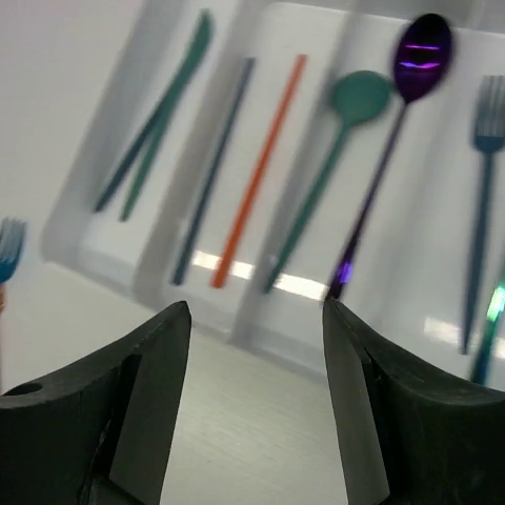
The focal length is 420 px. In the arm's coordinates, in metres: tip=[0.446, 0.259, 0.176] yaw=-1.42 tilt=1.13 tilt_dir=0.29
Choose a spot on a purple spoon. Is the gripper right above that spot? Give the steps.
Purple spoon: at (423, 53)
Going straight down, the gripper lands at: (323, 329)
Offset right in the picture ≈ 0.079 m
Offset up in the picture ≈ 0.173 m
Picture right, in the arm's axes = (cos(yaw), sin(yaw)) = (cos(-1.42), sin(-1.42)) = (0.150, -0.989)
Picture up, in the arm's axes = (-sin(yaw), cos(yaw)) = (0.989, 0.150)
Move = offset right · picture right + offset up · picture up = 0.079 · (0.150, -0.989) + 0.173 · (0.989, 0.150) = (0.183, -0.052) m
Goal = tip + move = (0.446, 0.259) + (0.183, -0.052) = (0.629, 0.207) m
Length of the move = √(0.183² + (-0.052)²) = 0.190 m
Lined up (within 0.02 m)? 0.190 ≥ 0.02, so no
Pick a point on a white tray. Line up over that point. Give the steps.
White tray: at (405, 288)
Going straight down, the gripper lands at: (323, 329)
Offset right in the picture ≈ 0.055 m
Offset up in the picture ≈ 0.024 m
Picture right, in the arm's axes = (cos(yaw), sin(yaw)) = (cos(-1.42), sin(-1.42)) = (0.150, -0.989)
Picture up, in the arm's axes = (-sin(yaw), cos(yaw)) = (0.989, 0.150)
Move = offset right · picture right + offset up · picture up = 0.055 · (0.150, -0.989) + 0.024 · (0.989, 0.150) = (0.032, -0.051) m
Goal = tip + move = (0.446, 0.259) + (0.032, -0.051) = (0.478, 0.208) m
Length of the move = √(0.032² + (-0.051)²) = 0.060 m
Already lined up (within 0.02 m)? 0.060 ≥ 0.02, so no
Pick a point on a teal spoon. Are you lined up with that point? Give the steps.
Teal spoon: at (360, 97)
Going straight down, the gripper lands at: (323, 329)
Offset right in the picture ≈ 0.036 m
Offset up in the picture ≈ 0.156 m
Picture right, in the arm's axes = (cos(yaw), sin(yaw)) = (cos(-1.42), sin(-1.42)) = (0.150, -0.989)
Picture up, in the arm's axes = (-sin(yaw), cos(yaw)) = (0.989, 0.150)
Move = offset right · picture right + offset up · picture up = 0.036 · (0.150, -0.989) + 0.156 · (0.989, 0.150) = (0.160, -0.012) m
Goal = tip + move = (0.446, 0.259) + (0.160, -0.012) = (0.606, 0.247) m
Length of the move = √(0.160² + (-0.012)²) = 0.160 m
Lined up (within 0.02 m)? 0.160 ≥ 0.02, so no
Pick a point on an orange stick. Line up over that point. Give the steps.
Orange stick: at (220, 276)
Going straight down, the gripper lands at: (323, 329)
Offset right in the picture ≈ -0.074 m
Offset up in the picture ≈ 0.041 m
Picture right, in the arm's axes = (cos(yaw), sin(yaw)) = (cos(-1.42), sin(-1.42)) = (0.150, -0.989)
Picture up, in the arm's axes = (-sin(yaw), cos(yaw)) = (0.989, 0.150)
Move = offset right · picture right + offset up · picture up = -0.074 · (0.150, -0.989) + 0.041 · (0.989, 0.150) = (0.029, 0.079) m
Goal = tip + move = (0.446, 0.259) + (0.029, 0.079) = (0.475, 0.338) m
Length of the move = √(0.029² + 0.079²) = 0.084 m
Already lined up (within 0.02 m)? 0.084 ≥ 0.02, so no
